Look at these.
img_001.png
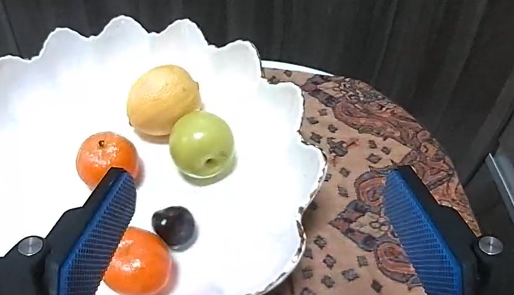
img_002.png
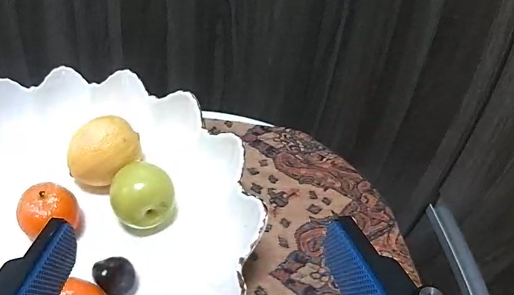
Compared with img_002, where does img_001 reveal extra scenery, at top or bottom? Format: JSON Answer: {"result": "bottom"}
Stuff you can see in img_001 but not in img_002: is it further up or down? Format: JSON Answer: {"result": "down"}
